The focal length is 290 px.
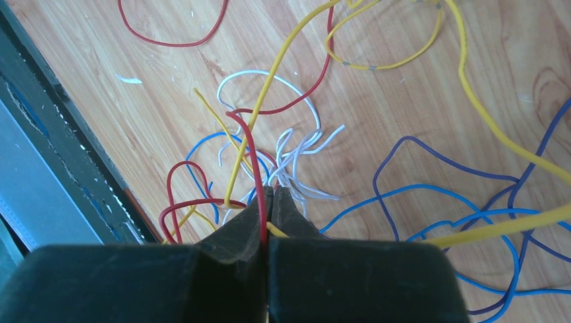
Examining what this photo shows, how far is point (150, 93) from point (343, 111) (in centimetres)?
16.7

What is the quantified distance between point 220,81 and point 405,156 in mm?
129

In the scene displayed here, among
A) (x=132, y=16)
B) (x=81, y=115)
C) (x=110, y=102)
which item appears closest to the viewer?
(x=132, y=16)

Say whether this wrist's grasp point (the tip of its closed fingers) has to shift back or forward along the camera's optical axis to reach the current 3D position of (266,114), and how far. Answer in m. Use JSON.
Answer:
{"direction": "forward", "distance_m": 0.041}

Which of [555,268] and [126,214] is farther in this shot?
[126,214]

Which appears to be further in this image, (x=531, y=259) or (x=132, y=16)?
(x=132, y=16)

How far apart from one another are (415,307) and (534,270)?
6.86 inches

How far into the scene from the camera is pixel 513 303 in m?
0.163

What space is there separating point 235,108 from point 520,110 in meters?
0.159

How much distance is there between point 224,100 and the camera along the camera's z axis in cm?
20.5

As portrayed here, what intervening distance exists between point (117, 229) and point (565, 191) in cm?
44.4

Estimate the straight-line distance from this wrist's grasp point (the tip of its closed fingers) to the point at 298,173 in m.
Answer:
0.054

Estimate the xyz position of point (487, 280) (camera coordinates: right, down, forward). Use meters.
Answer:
(0.118, 0.069, 0.165)

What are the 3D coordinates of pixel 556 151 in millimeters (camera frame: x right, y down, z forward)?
(119, -4, 125)

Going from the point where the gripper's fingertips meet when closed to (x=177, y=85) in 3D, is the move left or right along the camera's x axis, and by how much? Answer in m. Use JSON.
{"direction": "left", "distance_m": 0.075}

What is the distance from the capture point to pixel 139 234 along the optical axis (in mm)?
366

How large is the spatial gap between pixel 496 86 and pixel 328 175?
10.0cm

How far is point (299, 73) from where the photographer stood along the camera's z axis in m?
0.168

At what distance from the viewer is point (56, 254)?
33 mm

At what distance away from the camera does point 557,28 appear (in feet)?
0.358

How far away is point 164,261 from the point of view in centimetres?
3.3

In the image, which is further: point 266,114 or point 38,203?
point 38,203

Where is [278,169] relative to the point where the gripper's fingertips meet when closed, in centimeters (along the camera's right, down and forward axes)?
(0.3, -1.1, 5.4)

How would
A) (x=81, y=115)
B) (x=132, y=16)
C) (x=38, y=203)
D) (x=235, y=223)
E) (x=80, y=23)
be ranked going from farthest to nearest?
1. (x=38, y=203)
2. (x=81, y=115)
3. (x=80, y=23)
4. (x=132, y=16)
5. (x=235, y=223)

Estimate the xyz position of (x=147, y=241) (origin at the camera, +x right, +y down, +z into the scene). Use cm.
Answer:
(-17.1, 10.4, 36.5)

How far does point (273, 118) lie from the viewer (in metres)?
0.191

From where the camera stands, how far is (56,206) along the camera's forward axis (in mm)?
466
